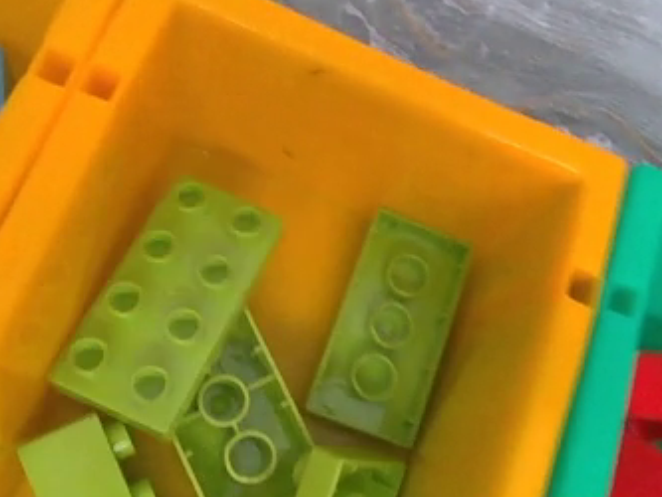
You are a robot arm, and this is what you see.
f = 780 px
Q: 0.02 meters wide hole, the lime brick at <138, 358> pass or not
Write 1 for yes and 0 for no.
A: 0
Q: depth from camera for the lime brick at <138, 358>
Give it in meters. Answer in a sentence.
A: The lime brick at <138, 358> lies at roughly 0.187 meters from the camera.
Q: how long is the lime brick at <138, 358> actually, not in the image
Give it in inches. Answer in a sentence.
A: Physically, the lime brick at <138, 358> is about 2.5 inches in length.
